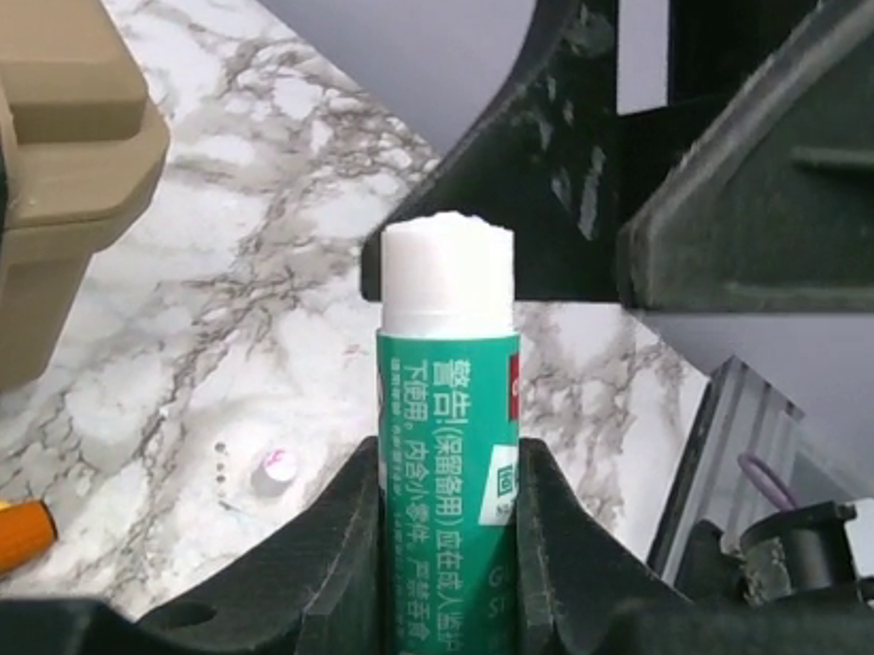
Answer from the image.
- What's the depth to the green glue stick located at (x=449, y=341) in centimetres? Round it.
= 10
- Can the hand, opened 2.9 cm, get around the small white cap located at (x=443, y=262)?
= yes
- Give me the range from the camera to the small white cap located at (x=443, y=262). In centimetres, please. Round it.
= 10
